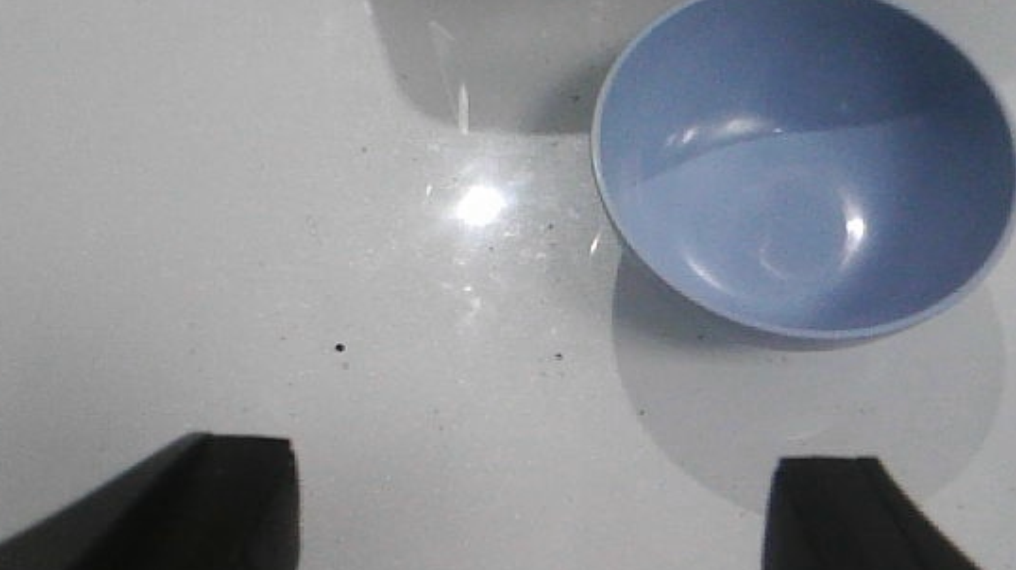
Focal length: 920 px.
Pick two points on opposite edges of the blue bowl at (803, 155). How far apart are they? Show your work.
Actual size: about 13.3 cm
Edges: (608, 75), (1004, 245)
Size in pixels = sqrt((1004 - 608)^2 + (245 - 75)^2) = 431 px
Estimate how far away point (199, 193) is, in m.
0.36
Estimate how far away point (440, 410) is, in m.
0.32
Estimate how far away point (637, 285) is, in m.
0.34
